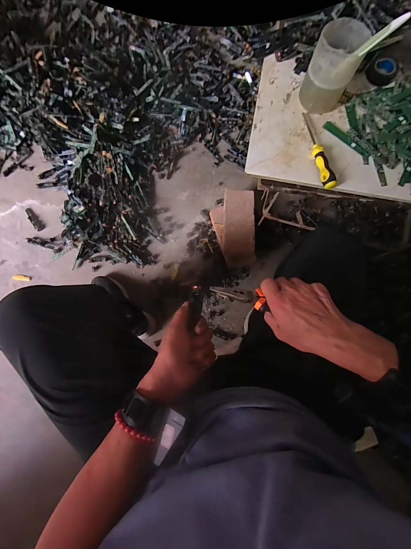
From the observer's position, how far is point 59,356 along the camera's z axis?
34.9 cm

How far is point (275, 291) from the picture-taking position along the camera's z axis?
33.8 centimetres

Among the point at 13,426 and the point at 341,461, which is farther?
the point at 13,426

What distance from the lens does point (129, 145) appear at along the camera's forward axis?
882 mm

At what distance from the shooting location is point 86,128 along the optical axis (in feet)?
2.750

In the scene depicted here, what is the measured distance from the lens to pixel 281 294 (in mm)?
332

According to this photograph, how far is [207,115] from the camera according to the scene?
89.6cm

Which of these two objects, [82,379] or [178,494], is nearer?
[178,494]

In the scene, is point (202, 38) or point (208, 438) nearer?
point (208, 438)

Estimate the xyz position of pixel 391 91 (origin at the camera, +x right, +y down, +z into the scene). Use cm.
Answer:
(34.2, -33.5, 44.6)

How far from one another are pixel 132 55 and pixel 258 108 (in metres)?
0.756

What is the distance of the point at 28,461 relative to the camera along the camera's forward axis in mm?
728

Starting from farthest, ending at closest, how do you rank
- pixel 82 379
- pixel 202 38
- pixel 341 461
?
pixel 202 38 → pixel 82 379 → pixel 341 461

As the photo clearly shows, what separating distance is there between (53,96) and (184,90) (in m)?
0.430

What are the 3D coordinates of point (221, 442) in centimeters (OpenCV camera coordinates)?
(1.9, 19.8, 28.8)

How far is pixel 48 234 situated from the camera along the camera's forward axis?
0.827 m

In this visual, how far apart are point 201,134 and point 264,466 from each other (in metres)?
0.968

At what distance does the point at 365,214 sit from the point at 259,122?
1.964 ft

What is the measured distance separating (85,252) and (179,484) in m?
0.732

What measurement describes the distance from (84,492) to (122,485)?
0.128ft

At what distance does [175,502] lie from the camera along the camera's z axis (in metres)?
0.244

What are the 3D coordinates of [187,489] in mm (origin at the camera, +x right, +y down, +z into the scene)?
(-18, 224, 253)

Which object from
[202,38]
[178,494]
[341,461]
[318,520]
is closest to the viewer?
[318,520]
